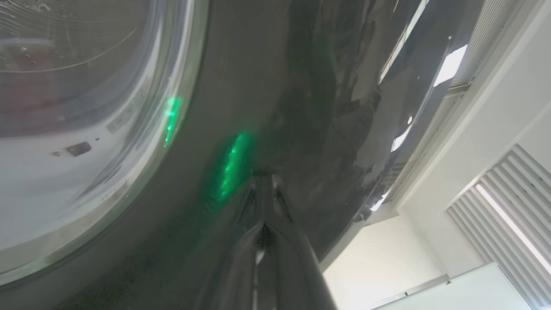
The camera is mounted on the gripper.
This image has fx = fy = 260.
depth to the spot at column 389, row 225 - 3.1 m.
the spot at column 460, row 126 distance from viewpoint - 2.4 m.
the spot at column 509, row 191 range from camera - 2.1 m.
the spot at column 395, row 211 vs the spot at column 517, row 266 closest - The spot at column 517, row 266.
